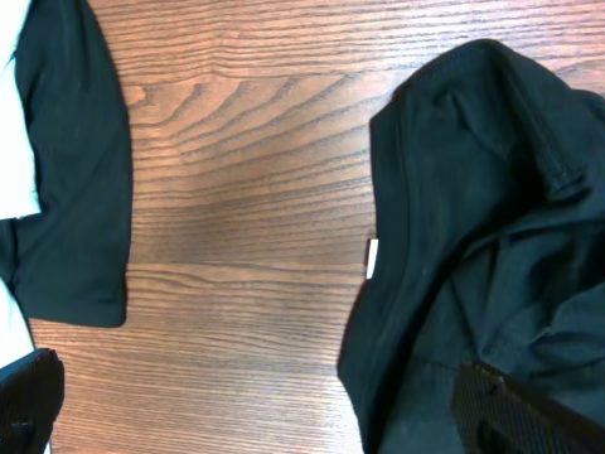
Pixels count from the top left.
Q1. To get my fingers lined up with the black garment at (x=516, y=285), which way and how far do I move sideways?
A1. right: 14.5 centimeters

Q2. If the gripper moves 20 centimeters in the direction it points, is it still short of the black garment at (x=516, y=285), or not? Yes or no?
A2. no

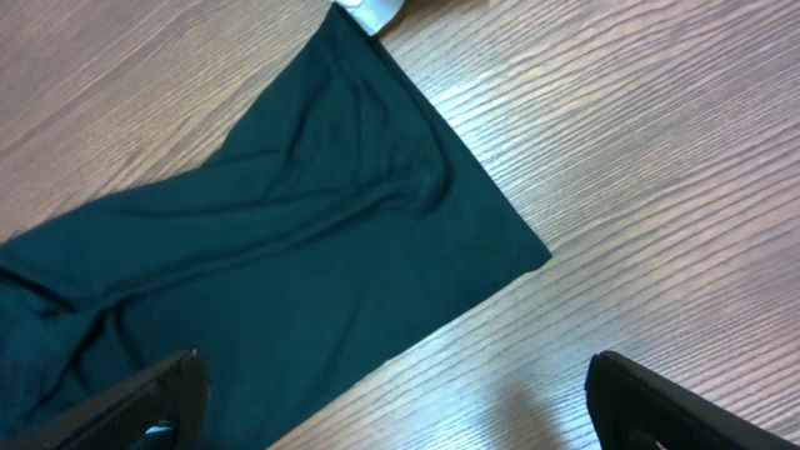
Q3. To get my fingers lined up with the black garment at (x=288, y=261), which way and how far do I move sideways?
A3. left: 10.9 centimeters

Q4. If the gripper moves 20 centimeters in the direction it points, is it still short of the black garment at (x=288, y=261), or not? Yes or no?
A4. yes

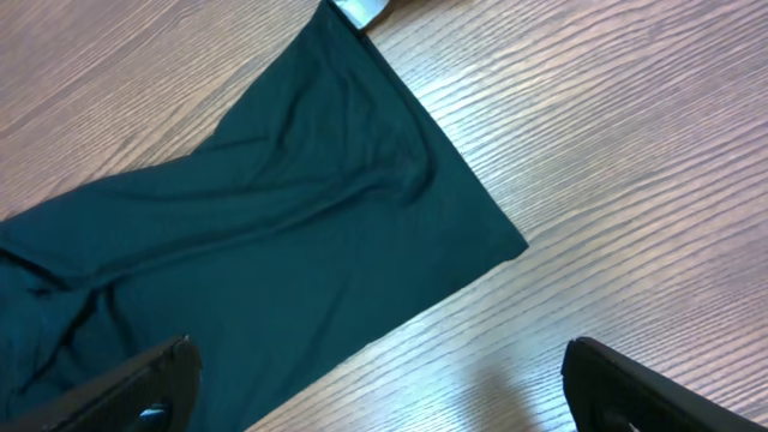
Q5. To get my fingers lined up with the dark cloth at (x=270, y=246), which way and how far do I move sideways?
A5. left: 11.5 centimeters

Q6. If the gripper moves 10 centimeters in the direction it points, is it still short of the dark cloth at (x=270, y=246), or not? Yes or no?
A6. yes

